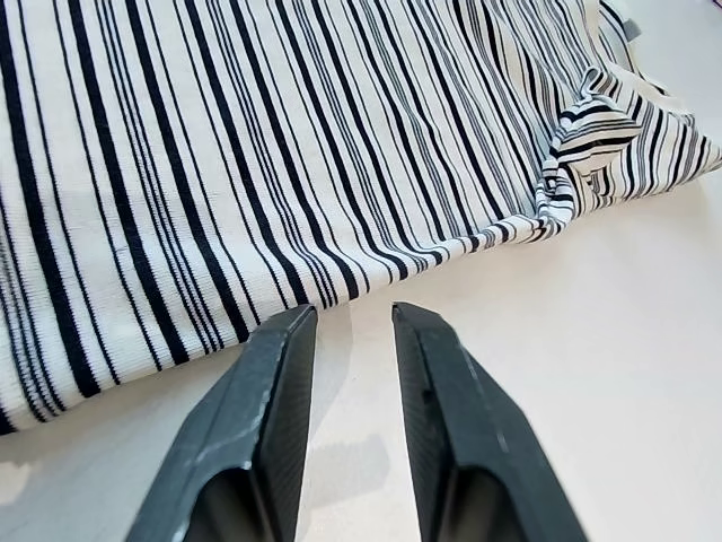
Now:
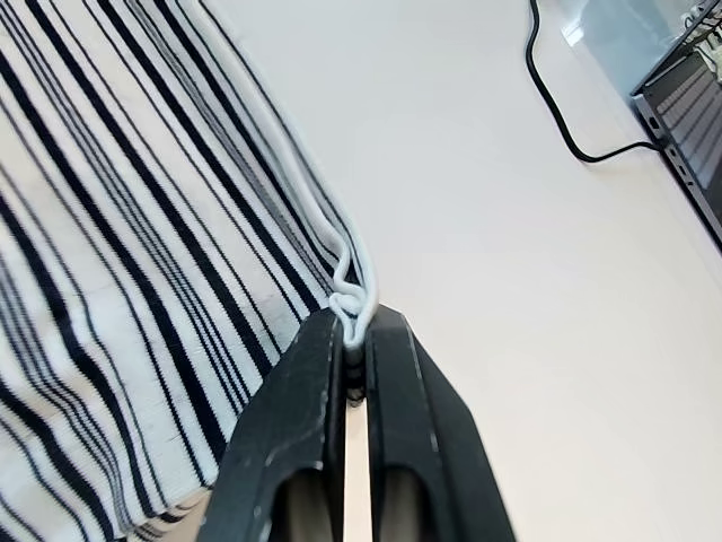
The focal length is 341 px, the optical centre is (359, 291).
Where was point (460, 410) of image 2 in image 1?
on the gripper
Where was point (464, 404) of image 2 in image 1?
on the gripper
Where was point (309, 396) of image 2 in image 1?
on the gripper
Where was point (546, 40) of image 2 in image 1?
out of view
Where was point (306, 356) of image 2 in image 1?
on the gripper
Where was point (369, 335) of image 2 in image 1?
on the gripper
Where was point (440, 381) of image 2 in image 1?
on the gripper
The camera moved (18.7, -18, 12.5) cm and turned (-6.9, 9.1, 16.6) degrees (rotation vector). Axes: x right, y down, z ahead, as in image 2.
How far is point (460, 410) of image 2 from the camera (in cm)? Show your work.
Match in image 1: it moves with the camera, so can't triangulate
Depth ≈ 6.1 cm
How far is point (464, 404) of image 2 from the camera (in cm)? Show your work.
Match in image 1: it moves with the camera, so can't triangulate
Depth ≈ 6.2 cm
